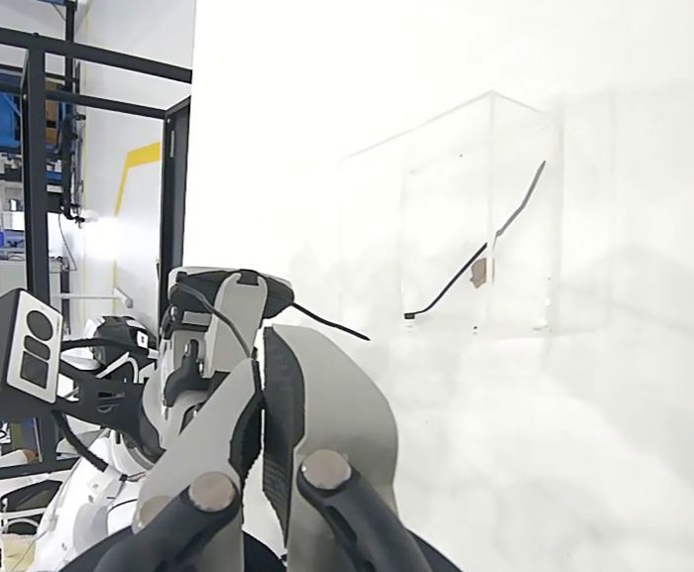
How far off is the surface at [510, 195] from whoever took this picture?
0.233 meters

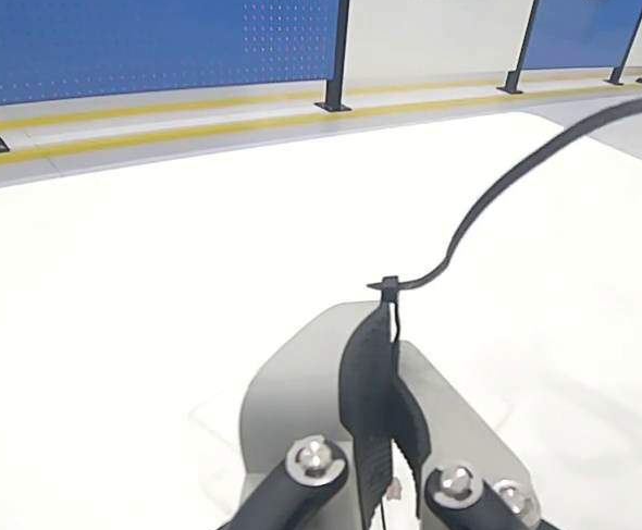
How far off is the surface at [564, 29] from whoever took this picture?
3.544 meters

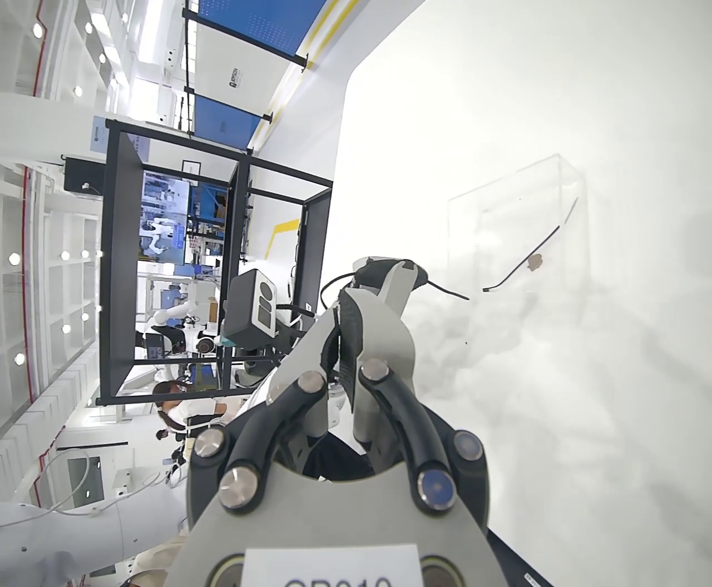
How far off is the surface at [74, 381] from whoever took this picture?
3.383 meters

